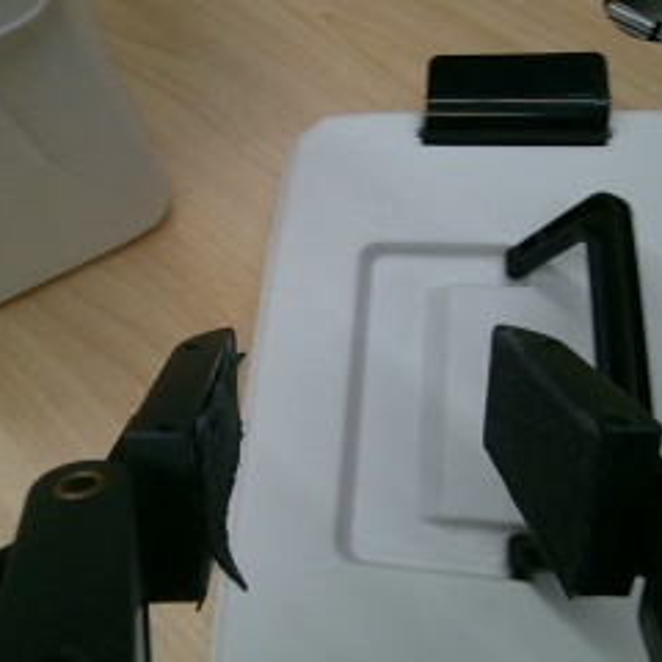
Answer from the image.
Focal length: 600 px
Operator: The black latch should sit in the middle of the final image. Adding canvas is not allowed, only trimming: which side, left or right?
Robot: left
Operator: If a grasp were aimed at the exact centre of this view, on which side of the black handle would the gripper close, left or right?
Robot: left
